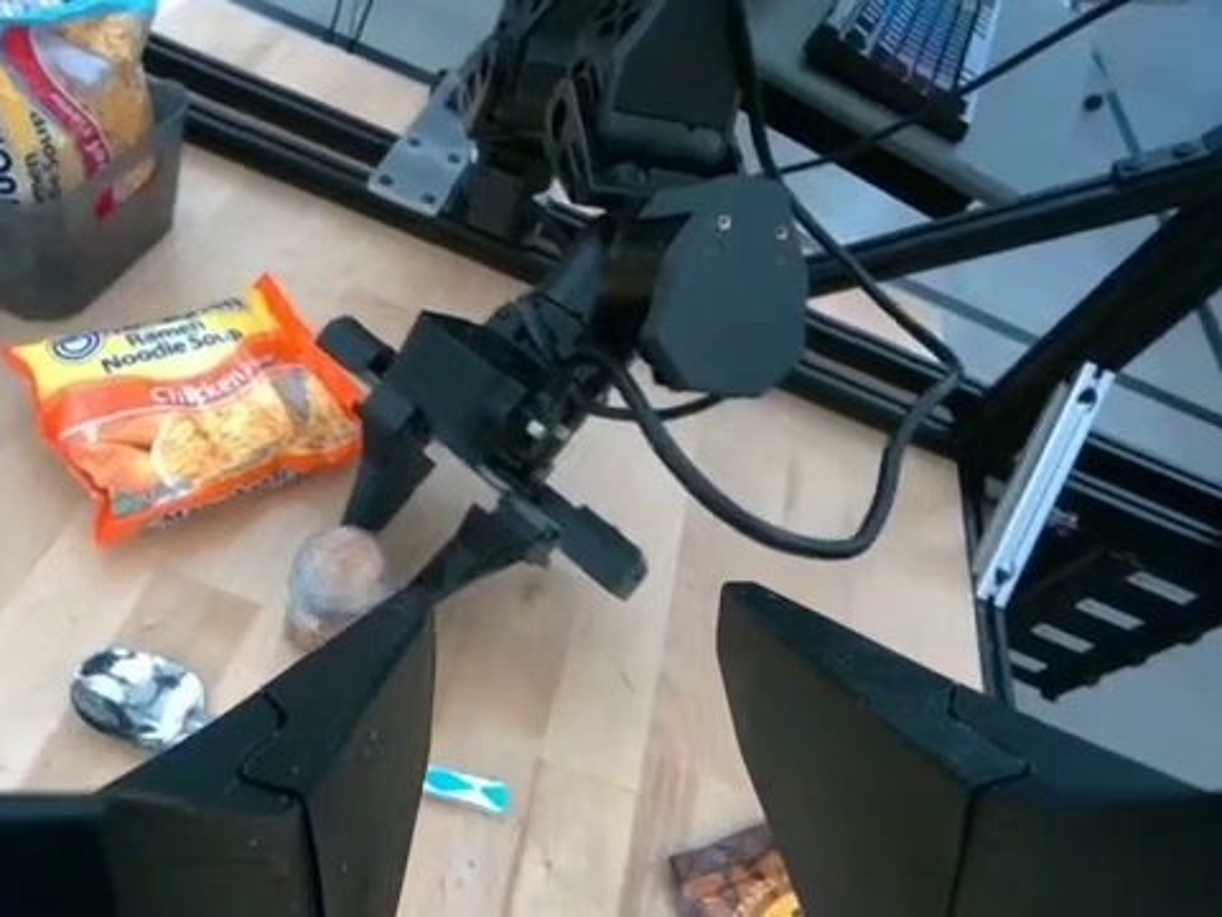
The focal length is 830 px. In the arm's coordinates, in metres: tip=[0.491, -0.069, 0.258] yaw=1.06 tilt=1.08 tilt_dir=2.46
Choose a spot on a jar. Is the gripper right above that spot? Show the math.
Jar: at (342, 574)
Where the gripper would land: below the picture
Gap right in the picture: about -0.014 m
Gap up in the picture: about 0.123 m
Picture right, in the arm's axes = (cos(yaw), sin(yaw)) = (cos(1.06), sin(1.06)) = (0.489, 0.872)
Picture up, in the arm's axes = (-sin(yaw), cos(yaw)) = (-0.872, 0.489)
Move = gap right * picture right + gap up * picture up = -0.014 * (0.489, 0.872) + 0.123 * (-0.872, 0.489) = (-0.114, 0.048) m
New position = tip + move = (0.491, -0.069) + (-0.114, 0.048) = (0.377, -0.021) m
Length of the move = sqrt((-0.114)^2 + 0.048^2) = 0.124 m
Lined up (within 0.02 m)? 0.124 >= 0.02, so no
